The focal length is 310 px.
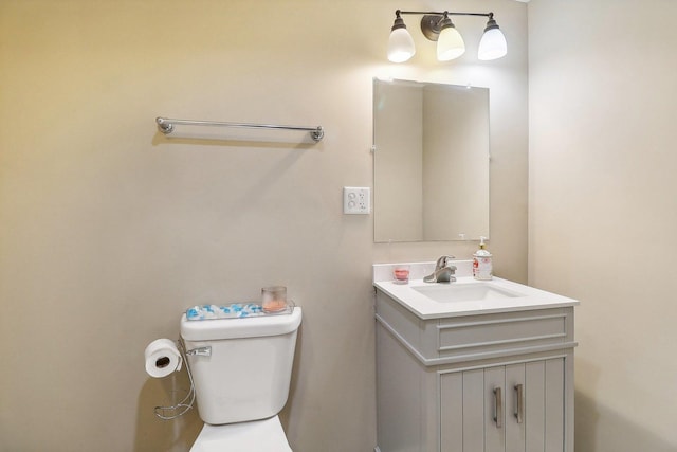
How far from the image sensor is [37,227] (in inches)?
45.8

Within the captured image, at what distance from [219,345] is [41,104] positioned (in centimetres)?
112

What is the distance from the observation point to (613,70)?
116 cm

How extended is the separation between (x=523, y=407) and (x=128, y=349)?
1.45 meters

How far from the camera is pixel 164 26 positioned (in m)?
1.22

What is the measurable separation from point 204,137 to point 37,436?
4.30ft

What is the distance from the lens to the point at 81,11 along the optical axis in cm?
118

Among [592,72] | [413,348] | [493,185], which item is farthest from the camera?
[493,185]

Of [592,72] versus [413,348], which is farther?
[592,72]

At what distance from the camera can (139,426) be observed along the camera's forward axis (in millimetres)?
1229

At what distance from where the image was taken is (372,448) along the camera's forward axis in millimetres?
1395

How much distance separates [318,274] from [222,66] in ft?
3.13

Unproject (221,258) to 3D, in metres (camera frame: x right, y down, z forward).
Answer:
(-0.48, 0.13, 1.27)

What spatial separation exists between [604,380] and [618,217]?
2.10 ft

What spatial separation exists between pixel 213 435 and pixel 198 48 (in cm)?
146

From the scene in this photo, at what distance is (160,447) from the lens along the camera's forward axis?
1.25 m

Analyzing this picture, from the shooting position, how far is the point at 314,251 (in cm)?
134

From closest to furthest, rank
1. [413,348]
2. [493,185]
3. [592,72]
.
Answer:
1. [413,348]
2. [592,72]
3. [493,185]

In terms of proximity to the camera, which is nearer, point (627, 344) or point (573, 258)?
point (627, 344)

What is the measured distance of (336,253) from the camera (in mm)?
1365

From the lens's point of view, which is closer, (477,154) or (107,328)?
(107,328)

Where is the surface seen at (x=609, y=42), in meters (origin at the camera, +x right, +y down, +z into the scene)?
(1.03, -0.69, 1.17)

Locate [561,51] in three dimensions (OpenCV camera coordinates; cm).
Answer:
(99, -78, 137)
